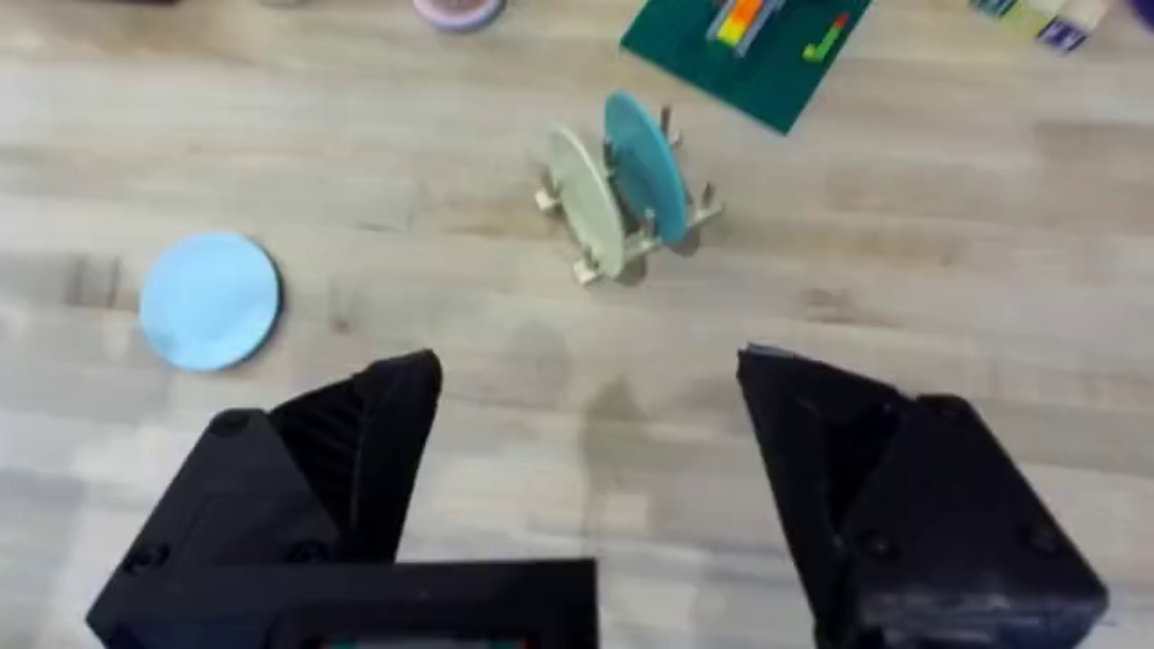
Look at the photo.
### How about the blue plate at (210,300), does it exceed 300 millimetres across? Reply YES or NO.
NO

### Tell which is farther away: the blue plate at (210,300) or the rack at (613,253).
The blue plate

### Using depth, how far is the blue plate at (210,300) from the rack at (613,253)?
33.7 centimetres

